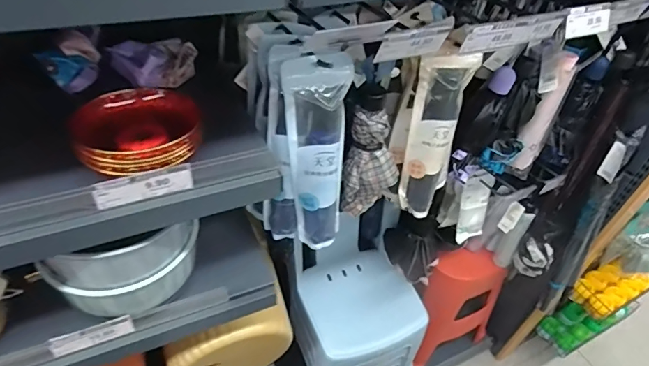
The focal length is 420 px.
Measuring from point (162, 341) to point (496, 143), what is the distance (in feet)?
2.325

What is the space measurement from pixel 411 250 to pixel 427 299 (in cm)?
31.8

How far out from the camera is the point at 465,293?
133.7cm

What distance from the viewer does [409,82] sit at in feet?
2.212

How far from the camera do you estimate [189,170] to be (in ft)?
1.610

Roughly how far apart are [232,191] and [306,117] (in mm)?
146

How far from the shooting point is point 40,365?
58.8cm

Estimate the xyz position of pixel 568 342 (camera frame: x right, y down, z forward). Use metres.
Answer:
(0.897, 0.586, 1.543)

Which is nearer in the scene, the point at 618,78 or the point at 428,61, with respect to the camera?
the point at 428,61

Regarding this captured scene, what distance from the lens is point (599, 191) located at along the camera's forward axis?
38.85 inches

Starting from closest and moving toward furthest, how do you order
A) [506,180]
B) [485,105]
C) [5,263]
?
[5,263] < [485,105] < [506,180]

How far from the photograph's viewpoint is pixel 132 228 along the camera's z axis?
1.617 ft

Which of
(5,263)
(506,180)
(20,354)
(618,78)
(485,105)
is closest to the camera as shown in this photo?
(5,263)

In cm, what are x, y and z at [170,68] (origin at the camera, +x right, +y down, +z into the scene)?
(-23.7, -17.7, 64.5)

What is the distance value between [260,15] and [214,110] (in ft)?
0.923

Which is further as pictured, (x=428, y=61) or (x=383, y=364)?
(x=383, y=364)

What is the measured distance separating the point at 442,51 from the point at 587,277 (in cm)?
124.5

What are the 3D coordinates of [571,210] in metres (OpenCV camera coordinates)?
(0.629, 0.070, 1.070)

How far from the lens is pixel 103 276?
1.794ft

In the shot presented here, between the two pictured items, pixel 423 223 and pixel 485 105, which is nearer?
pixel 485 105

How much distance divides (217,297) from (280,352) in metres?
0.351

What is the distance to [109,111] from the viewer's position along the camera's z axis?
20.22 inches

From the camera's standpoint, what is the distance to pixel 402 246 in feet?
3.844
